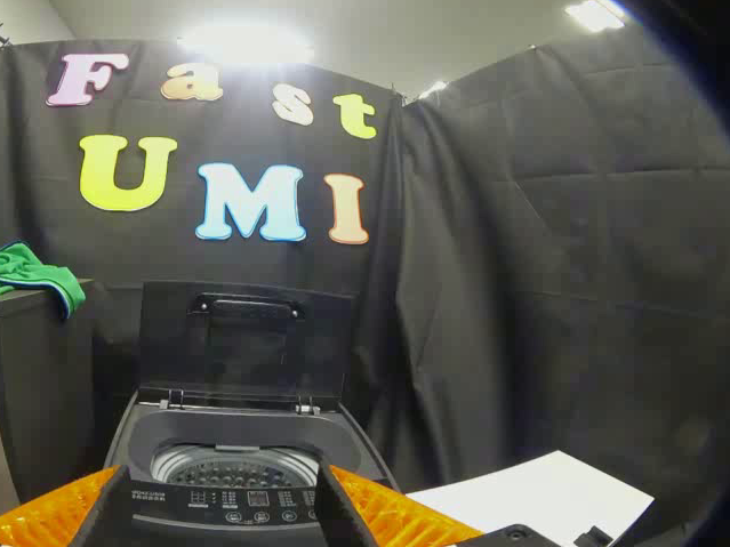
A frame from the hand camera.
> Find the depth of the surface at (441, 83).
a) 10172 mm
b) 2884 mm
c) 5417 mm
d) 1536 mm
d
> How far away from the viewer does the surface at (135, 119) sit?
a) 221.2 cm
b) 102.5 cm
b
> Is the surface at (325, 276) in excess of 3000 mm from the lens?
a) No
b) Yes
a
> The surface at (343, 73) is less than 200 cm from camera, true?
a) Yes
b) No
a
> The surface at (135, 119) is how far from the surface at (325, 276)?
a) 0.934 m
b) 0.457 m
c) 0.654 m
a
